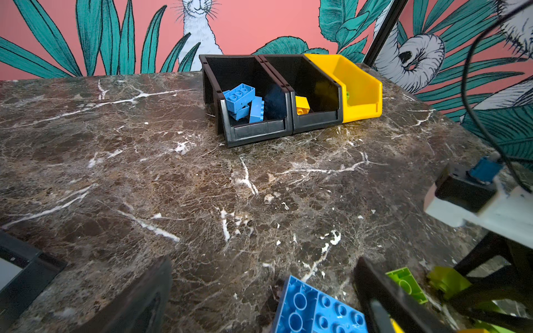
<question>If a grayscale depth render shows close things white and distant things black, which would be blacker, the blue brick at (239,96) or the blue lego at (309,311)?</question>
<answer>The blue brick.</answer>
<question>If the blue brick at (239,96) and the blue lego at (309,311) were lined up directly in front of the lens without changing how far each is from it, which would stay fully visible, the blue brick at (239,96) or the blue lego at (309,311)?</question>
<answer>The blue lego.</answer>
